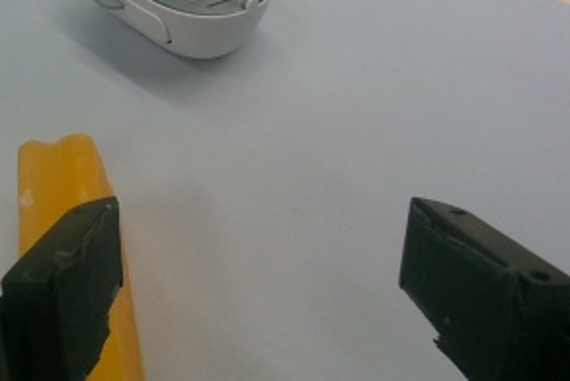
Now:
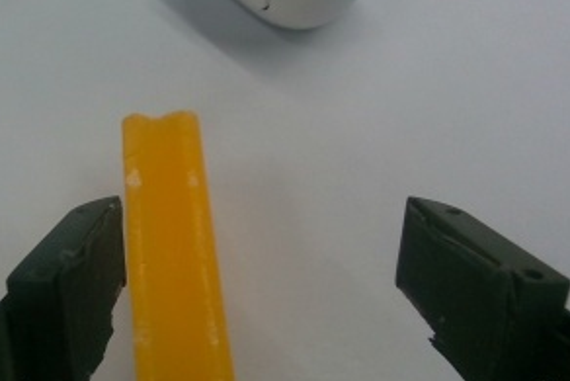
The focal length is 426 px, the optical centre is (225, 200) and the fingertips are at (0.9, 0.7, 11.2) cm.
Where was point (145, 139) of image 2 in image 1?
[39, 162]
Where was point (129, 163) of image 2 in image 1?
[23, 185]
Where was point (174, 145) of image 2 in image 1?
[67, 165]
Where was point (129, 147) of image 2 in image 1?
[24, 171]
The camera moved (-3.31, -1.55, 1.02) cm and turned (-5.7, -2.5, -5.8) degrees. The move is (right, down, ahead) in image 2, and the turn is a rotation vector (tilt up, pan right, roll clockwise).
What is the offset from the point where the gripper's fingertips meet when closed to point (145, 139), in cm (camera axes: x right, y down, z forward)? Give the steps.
Match in image 1: (39, 162)
Lens distortion: small
Corrected for the turn = (39, 162) rotated by (5.7, 2.5, 5.8) degrees = (65, 102)
Shift in x = 65 - 145 = -80 px
Pixels from centre = 65 - 225 = -160 px
Depth = (focal length × move right - pixels from centre × move ahead) / shift = (426 × (-3.31) - (-160) × 1.02) / (-80) = (-1410.06 - (-163.2)) / (-80) = -1246.86 / (-80) = 15.6 cm
Right of the camera = (x - centre x) × depth / focal length = (145 - 225) × 15.6 / 426 = -2.9 cm
Down from the camera = (y - centre y) × depth / focal length = (139 - 200) × 15.6 / 426 = -2.2 cm
From the fingertips = (right, down, depth) - fingertips = (-2.9, -2.2, 15.6) - (0.9, 0.7, 11.2) = (-3.8, -2.9, 4.4) cm
Between the fingers? no
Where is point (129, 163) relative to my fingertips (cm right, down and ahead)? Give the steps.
Match in image 1: (23, 185)
Lens distortion: small
Corrected for the turn = (23, 185) rotated by (5.7, 2.5, 5.8) degrees = (48, 124)
Shift in x = 48 - 129 = -81 px
Pixels from centre = 48 - 225 = -177 px
Depth = (focal length × move right - pixels from centre × move ahead) / shift = (426 × (-3.31) - (-177) × 1.02) / (-81) = (-1410.06 - (-180.54)) / (-81) = -1229.52 / (-81) = 15.2 cm
Right of the camera = (x - centre x) × depth / focal length = (129 - 225) × 15.2 / 426 = -3.4 cm
Down from the camera = (y - centre y) × depth / focal length = (163 - 200) × 15.2 / 426 = -1.3 cm
From the fingertips = (right, down, depth) - fingertips = (-3.4, -1.3, 15.2) - (0.9, 0.7, 11.2) = (-4.3, -2.0, 4.0) cm
Between the fingers? no
